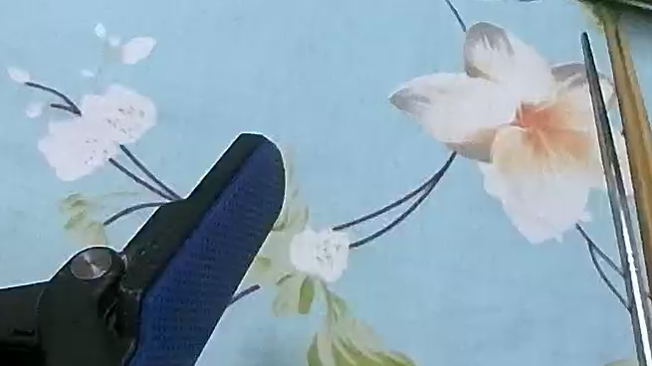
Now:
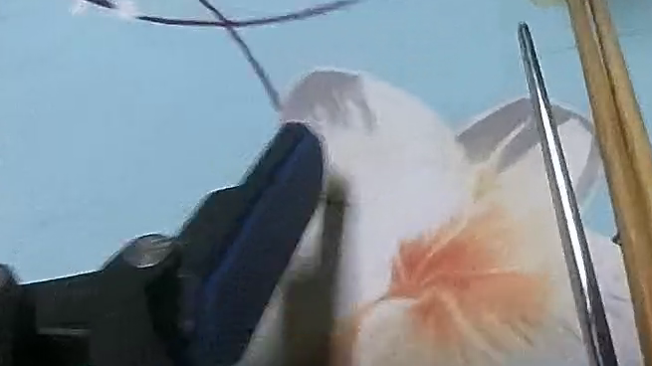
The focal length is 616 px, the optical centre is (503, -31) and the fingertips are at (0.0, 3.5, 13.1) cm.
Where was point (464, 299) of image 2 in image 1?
[548, 136]
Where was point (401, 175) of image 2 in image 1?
[523, 76]
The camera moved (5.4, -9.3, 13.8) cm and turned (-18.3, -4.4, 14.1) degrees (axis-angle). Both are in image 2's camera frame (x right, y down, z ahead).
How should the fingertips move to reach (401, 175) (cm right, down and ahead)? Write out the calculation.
Match in image 1: (523, 76)
Lens distortion: small
With the camera's turn undone = (523, 76) rotated by (18.3, 4.4, -14.1) degrees = (572, -135)
Disparity in y = -135 - 175 = -310 px
Pixels from centre = -135 - (-31) = -104 px
Depth = (focal length * move down - pixels from centre * move ahead) / disparity = (616 * (-9.3) - (-104) * 13.8) / (-310) = (-5728.8 - (-1435.2)) / (-310) = -4293.6 / (-310) = 13.9 cm
Right of the camera: about -2.4 cm
Down from the camera: about 4.9 cm
Offset = (right, down, depth) - fingertips = (-2.4, 4.9, 13.9) - (0.0, 3.5, 13.1) = (-2.4, 1.4, 0.8) cm
Between the fingers? maybe
